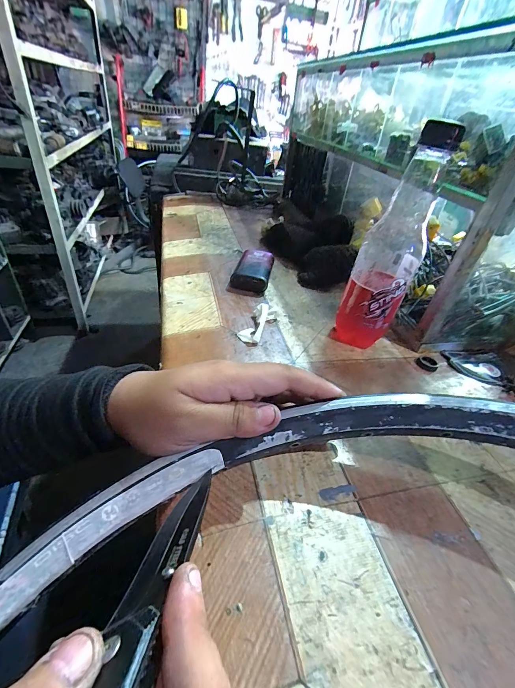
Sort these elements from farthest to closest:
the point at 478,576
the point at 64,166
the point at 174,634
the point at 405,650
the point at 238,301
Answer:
the point at 64,166 → the point at 238,301 → the point at 478,576 → the point at 405,650 → the point at 174,634

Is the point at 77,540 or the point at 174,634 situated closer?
the point at 174,634

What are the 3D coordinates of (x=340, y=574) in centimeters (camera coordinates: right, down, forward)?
(4.4, 12.3, 16.8)

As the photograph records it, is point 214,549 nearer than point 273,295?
Yes

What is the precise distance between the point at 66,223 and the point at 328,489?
5.084 ft

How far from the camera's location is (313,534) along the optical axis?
18.1 centimetres

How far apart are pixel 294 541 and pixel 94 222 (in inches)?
98.27

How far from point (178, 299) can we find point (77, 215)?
1.479m

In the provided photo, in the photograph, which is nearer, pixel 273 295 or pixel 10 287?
pixel 273 295

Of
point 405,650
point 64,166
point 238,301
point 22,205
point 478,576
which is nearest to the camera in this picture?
point 405,650

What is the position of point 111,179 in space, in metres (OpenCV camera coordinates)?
(-1.031, -1.153, 2.220)

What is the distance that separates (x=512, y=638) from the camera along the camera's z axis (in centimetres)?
15.6

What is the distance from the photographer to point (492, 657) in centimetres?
14.9

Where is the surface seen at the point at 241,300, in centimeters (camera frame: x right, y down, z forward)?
(-1.9, -5.3, 38.2)

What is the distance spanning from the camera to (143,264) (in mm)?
2295

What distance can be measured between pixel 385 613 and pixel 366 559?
23 millimetres

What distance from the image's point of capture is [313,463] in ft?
0.719

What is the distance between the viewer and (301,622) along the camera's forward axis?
0.492ft

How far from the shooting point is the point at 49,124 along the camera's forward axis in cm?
147.3

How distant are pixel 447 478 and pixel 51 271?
1.661 metres

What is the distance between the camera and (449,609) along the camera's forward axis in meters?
0.162

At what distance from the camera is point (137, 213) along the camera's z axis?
253.4 centimetres

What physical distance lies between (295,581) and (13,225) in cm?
160.4
